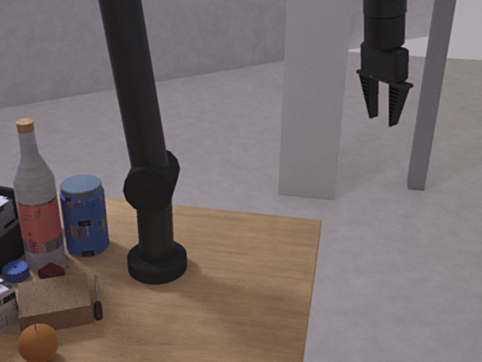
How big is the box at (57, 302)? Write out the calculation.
Real size ≈ 11.8 cm
Endpoints: (18, 309), (88, 298)
Size in the image = √((88 - 18)² + (309 - 298)²) = 71 px
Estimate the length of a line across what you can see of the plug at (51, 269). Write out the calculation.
Real size ≈ 5.9 cm
Endpoints: (38, 272), (69, 267)
Size in the image = √((69 - 38)² + (272 - 267)²) = 31 px
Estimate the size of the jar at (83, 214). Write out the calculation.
Real size ≈ 16.5 cm
Endpoints: (80, 175), (88, 256)
Size in the image = √((88 - 80)² + (256 - 175)²) = 81 px
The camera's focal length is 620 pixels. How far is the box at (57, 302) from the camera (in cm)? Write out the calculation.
Depth = focal length × real size / size in the image = 620 × 11.8 / 71 = 103.0 cm
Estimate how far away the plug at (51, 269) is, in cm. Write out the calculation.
Depth = focal length × real size / size in the image = 620 × 5.9 / 31 = 118.0 cm
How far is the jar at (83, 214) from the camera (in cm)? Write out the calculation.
Depth = focal length × real size / size in the image = 620 × 16.5 / 81 = 126.3 cm
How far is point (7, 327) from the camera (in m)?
1.081
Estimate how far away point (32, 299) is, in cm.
109.1
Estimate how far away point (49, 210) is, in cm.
118.6
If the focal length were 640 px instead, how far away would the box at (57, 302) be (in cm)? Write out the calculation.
Depth = focal length × real size / size in the image = 640 × 11.8 / 71 = 106.4 cm
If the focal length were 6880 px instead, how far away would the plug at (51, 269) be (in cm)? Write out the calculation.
Depth = focal length × real size / size in the image = 6880 × 5.9 / 31 = 1309.4 cm
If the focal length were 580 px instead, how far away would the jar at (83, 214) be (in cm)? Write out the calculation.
Depth = focal length × real size / size in the image = 580 × 16.5 / 81 = 118.1 cm
